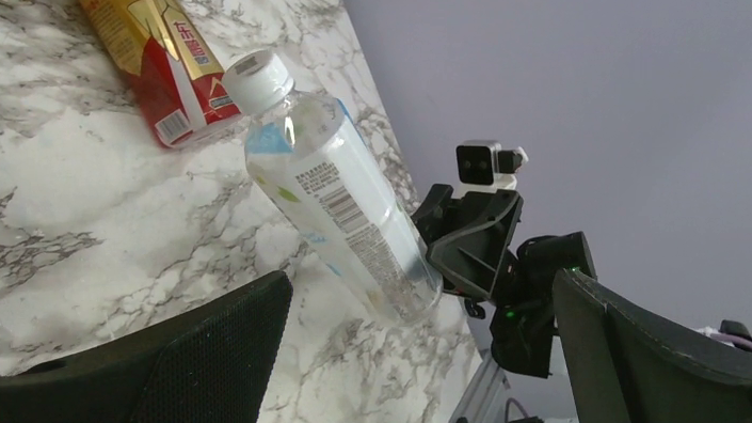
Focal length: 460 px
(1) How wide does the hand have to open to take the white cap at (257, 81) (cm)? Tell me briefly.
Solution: Best guess: 3.0 cm.
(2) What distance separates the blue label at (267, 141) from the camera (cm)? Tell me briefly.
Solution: Around 23.4 cm.
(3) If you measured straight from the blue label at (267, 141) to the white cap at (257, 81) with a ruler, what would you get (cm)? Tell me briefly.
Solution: Roughly 3.0 cm.
